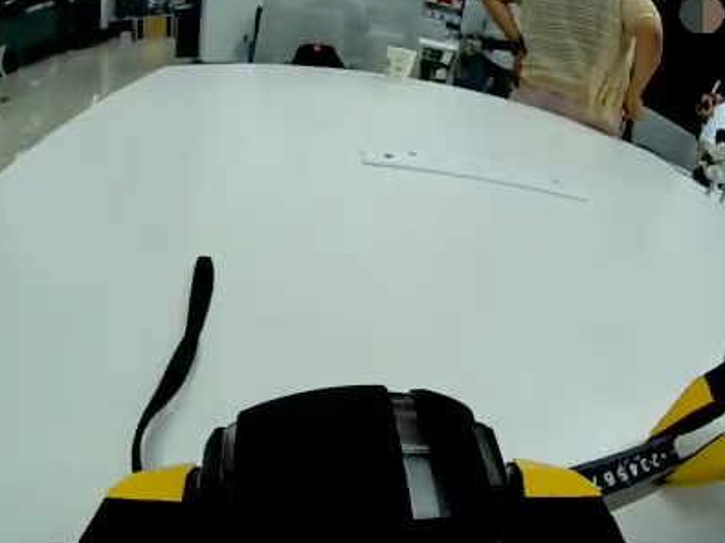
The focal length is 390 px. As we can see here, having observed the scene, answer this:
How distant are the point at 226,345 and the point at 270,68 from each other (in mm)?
824

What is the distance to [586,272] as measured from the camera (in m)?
0.313

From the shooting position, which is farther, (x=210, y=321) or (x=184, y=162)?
(x=184, y=162)

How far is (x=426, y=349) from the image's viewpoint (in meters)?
0.216

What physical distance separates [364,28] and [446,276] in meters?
0.937

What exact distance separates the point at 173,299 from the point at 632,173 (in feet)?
2.894

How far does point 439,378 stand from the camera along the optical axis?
0.201 metres

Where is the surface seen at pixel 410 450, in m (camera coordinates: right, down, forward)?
(0.010, 0.039, 0.078)

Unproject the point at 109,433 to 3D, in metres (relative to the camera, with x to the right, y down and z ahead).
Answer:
(-0.120, 0.075, 0.143)

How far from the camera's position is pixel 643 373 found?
221 millimetres

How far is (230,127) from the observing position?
45.7 cm

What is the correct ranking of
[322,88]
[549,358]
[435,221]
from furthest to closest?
[322,88] > [435,221] > [549,358]

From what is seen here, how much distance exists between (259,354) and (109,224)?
18.6 cm

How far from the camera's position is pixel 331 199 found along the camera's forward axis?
0.335m

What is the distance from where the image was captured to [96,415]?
14.8cm

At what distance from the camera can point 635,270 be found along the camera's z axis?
338 mm

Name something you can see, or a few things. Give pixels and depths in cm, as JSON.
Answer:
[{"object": "tape measure", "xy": [338, 457], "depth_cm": 7.5}]

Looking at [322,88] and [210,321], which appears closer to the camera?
[210,321]
